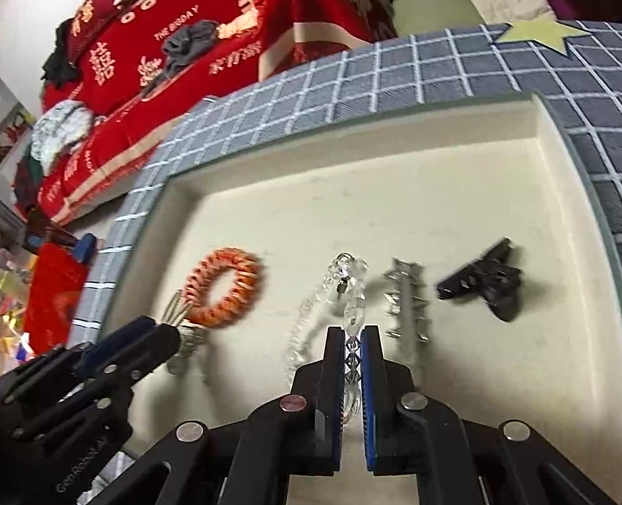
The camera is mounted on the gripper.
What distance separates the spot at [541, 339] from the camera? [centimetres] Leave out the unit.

11.2

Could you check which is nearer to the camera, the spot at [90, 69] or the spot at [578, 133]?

spot at [578, 133]

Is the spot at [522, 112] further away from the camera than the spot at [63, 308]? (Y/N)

N

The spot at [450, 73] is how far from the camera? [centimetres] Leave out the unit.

23.9

